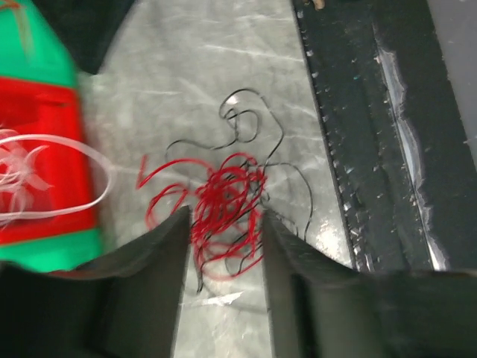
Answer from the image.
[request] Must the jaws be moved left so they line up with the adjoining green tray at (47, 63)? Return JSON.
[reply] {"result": true}
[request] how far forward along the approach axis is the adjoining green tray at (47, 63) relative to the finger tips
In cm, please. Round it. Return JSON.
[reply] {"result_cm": 14}
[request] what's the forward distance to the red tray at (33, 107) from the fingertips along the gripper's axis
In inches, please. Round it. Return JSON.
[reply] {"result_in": 5}
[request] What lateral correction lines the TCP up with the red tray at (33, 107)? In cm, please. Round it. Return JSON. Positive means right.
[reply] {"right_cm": -16}
